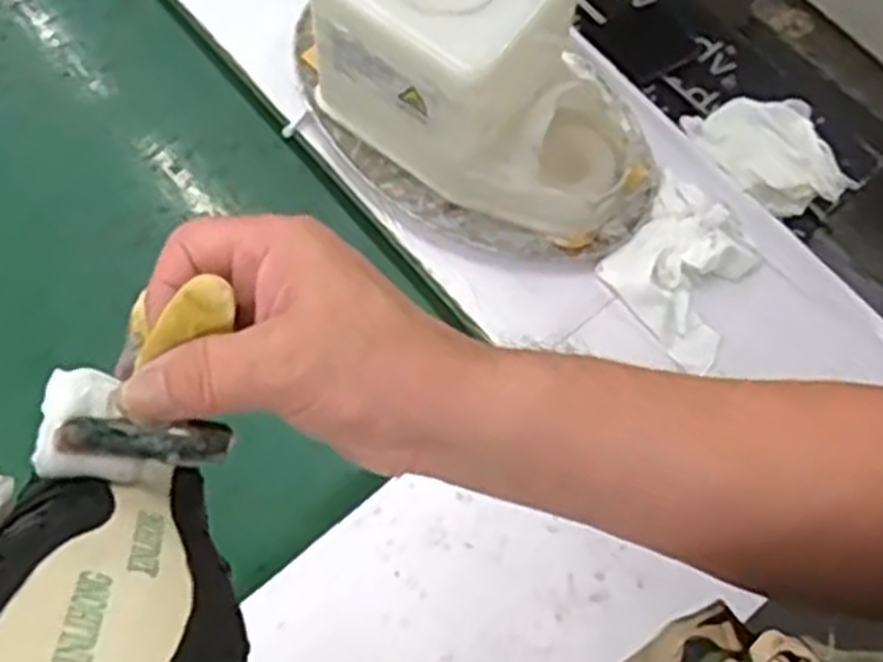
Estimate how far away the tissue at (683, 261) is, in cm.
73.9
